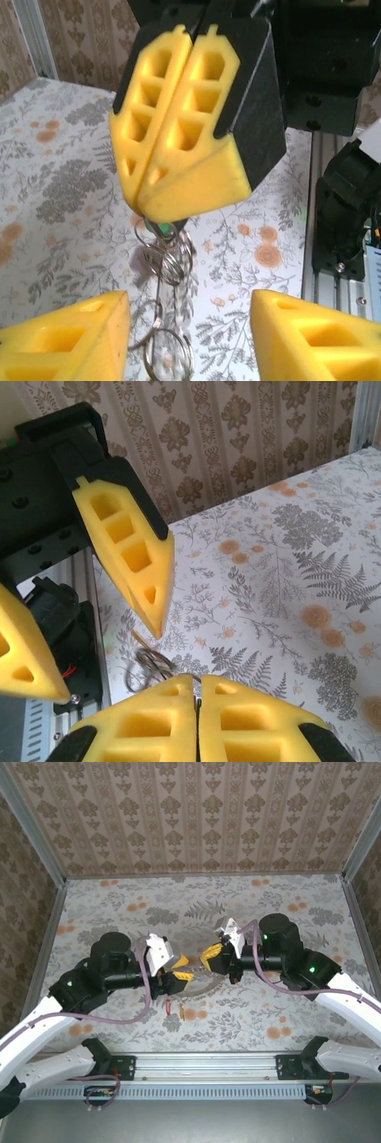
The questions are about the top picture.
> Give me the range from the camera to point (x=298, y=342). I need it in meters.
0.062
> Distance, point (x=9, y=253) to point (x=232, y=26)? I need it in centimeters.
46.8
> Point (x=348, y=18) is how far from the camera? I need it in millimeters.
106
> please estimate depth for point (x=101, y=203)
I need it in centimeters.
52.0
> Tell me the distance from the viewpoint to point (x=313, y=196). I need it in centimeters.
55.4
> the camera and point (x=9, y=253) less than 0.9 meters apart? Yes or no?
Yes
